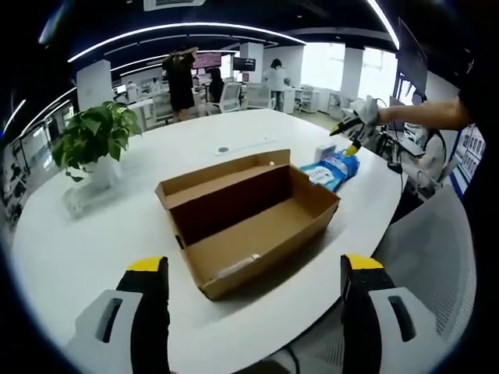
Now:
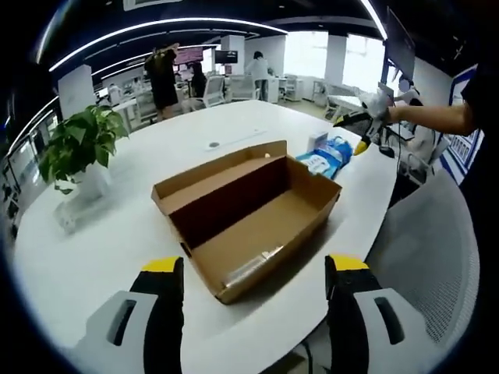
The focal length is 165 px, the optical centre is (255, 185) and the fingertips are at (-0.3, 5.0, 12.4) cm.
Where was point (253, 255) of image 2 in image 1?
[244, 256]
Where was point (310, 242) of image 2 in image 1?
[305, 250]
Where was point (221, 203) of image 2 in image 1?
[220, 204]
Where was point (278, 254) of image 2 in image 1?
[265, 257]
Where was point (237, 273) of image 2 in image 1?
[226, 272]
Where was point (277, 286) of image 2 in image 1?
[268, 288]
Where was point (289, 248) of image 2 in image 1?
[279, 253]
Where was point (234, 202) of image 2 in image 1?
[233, 205]
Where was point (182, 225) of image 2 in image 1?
[180, 221]
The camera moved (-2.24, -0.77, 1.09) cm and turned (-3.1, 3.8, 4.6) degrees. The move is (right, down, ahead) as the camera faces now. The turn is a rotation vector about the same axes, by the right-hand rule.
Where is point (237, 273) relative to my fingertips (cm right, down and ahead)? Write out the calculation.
Same point in image 1: (226, 272)
Lens distortion: significant, but it mostly cancels in the depth
With the camera's turn undone = (226, 272) rotated by (3.1, -3.8, -4.6) degrees = (222, 264)
Parallax in x = 222 - 237 = -15 px
Pixels from centre = 222 - 255 = -33 px
Depth = (focal length * move right - pixels from centre * move ahead) / parallax = (165 * (-2.24) - (-33) * 1.09) / (-15) = (-369.6 - (-35.97)) / (-15) = -333.63 / (-15) = 22.2 cm
Right of the camera ~ -2.8 cm
Down from the camera ~ 13.3 cm
From the fingertips = (right, down, depth) - fingertips = (-2.8, 13.3, 22.2) - (-0.3, 5.0, 12.4) = (-2.5, 8.3, 9.8) cm
If I closed now, would that point be between the fingertips? no
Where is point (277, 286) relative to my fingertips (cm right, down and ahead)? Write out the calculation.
Same point in image 1: (268, 288)
Lens distortion: too large to triangulate
Depth ~ 23.9 cm
Right of the camera ~ 3.7 cm
Down from the camera ~ 17.0 cm
From the fingertips = (right, down, depth) - fingertips = (3.7, 17.0, 23.9) - (-0.3, 5.0, 12.4) = (4.0, 12.0, 11.5) cm
If I closed now, would that point be between the fingertips? no
